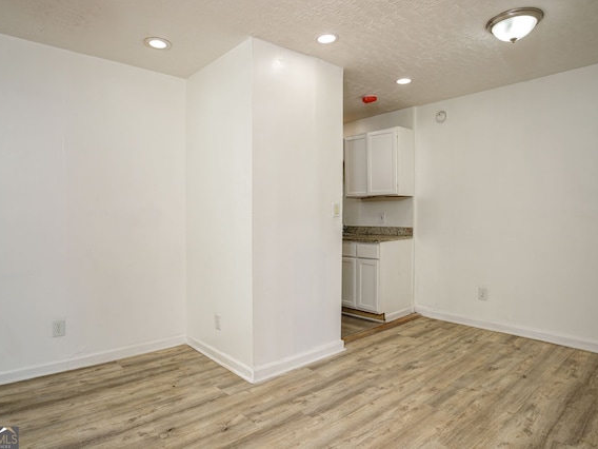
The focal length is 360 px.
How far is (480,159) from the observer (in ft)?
12.9

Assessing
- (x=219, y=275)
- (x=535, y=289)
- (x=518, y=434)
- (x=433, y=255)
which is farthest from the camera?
(x=433, y=255)

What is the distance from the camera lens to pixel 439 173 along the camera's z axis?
14.0 feet

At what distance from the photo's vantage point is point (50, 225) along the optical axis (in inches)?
106

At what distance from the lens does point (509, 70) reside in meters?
3.31

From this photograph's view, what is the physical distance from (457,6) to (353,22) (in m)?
0.65

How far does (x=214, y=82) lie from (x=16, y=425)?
271 cm

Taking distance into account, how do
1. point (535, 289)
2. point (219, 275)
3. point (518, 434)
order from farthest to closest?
1. point (535, 289)
2. point (219, 275)
3. point (518, 434)

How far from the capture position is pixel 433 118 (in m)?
4.32

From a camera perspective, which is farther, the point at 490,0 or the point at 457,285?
the point at 457,285

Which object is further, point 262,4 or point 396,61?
point 396,61

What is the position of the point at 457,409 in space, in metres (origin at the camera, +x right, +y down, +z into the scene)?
(0.99, 1.16, 2.27)

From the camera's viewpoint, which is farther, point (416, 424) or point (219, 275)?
point (219, 275)

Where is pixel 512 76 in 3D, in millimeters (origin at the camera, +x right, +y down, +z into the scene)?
(2028, -1410, 3473)

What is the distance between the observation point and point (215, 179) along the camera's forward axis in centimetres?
300

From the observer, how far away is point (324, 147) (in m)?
3.10

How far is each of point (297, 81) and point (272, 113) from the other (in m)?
0.39

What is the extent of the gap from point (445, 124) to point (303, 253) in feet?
8.23

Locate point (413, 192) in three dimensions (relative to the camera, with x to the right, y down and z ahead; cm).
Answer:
(140, -40, 445)

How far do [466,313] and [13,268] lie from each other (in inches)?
169

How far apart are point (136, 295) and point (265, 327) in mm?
1265

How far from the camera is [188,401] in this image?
7.67 ft

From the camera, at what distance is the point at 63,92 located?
2.76m
